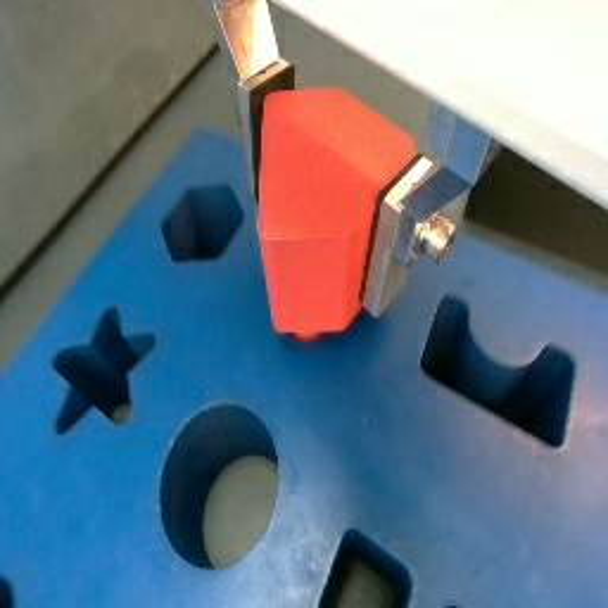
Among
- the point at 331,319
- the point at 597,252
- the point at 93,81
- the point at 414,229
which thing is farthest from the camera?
the point at 93,81

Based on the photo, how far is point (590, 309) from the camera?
14.2cm

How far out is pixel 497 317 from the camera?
144 millimetres

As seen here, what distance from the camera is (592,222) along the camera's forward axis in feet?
0.605

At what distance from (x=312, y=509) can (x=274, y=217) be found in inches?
2.83

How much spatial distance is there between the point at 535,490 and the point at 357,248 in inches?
3.20

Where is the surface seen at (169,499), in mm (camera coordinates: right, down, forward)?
(-46, 53, 135)

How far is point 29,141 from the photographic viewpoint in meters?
0.245

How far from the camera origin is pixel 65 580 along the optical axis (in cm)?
12.0

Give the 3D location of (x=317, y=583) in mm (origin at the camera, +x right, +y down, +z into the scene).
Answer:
(6, 63, 113)

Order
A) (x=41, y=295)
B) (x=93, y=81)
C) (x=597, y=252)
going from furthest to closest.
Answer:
(x=93, y=81) → (x=41, y=295) → (x=597, y=252)

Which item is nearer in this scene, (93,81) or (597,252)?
(597,252)

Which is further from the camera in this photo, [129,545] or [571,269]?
[571,269]

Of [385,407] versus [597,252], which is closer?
[385,407]

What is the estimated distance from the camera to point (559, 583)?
0.106 meters

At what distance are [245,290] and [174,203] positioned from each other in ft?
0.200

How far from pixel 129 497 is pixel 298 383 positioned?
67mm

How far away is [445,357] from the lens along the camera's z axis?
0.172 metres

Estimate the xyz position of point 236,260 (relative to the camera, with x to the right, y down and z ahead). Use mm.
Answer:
(-28, -16, 170)

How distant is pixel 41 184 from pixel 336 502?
0.825 feet

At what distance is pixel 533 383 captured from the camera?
0.153m

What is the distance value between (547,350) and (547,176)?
0.266 ft

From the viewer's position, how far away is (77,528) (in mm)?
127
